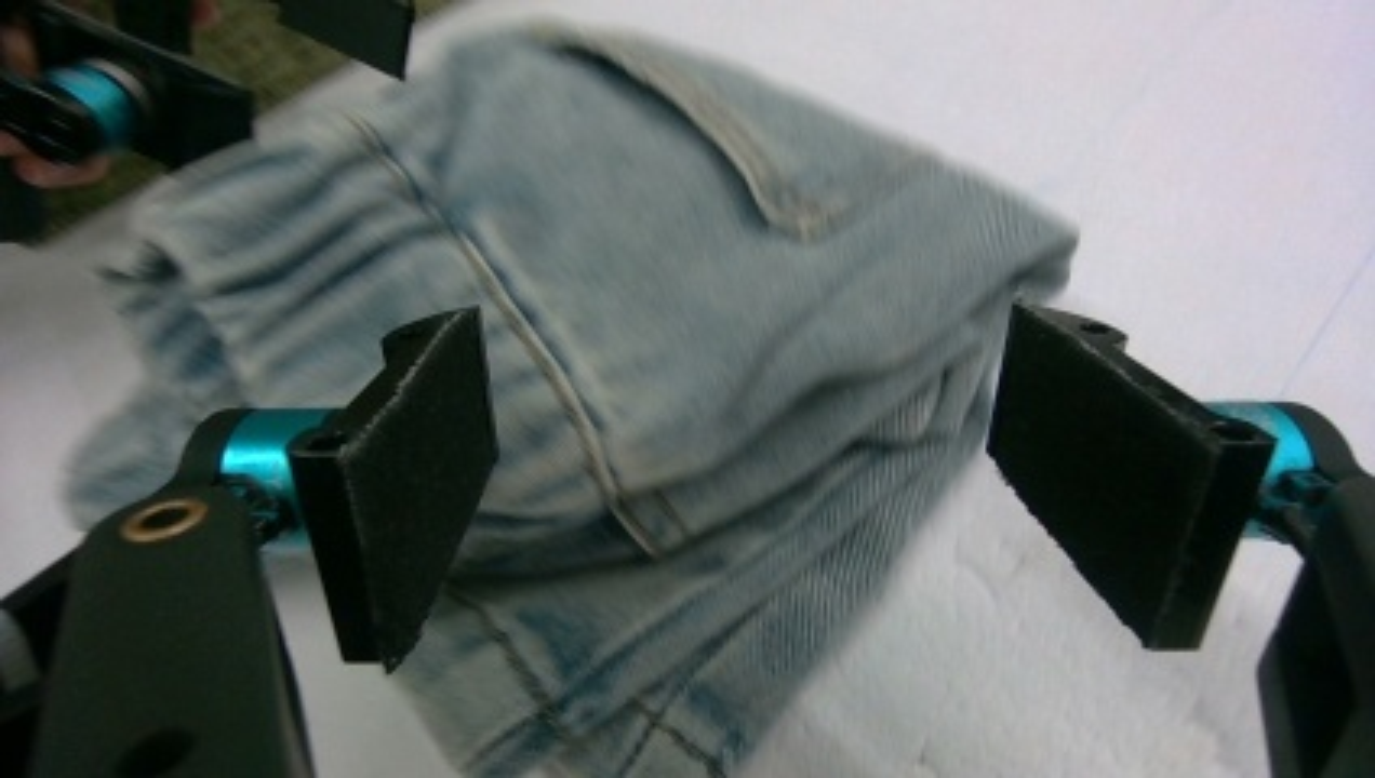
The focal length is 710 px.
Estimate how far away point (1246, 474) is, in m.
0.067
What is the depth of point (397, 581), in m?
0.076
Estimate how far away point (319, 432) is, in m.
0.071
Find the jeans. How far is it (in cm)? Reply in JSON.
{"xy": [650, 325], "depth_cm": 12.7}
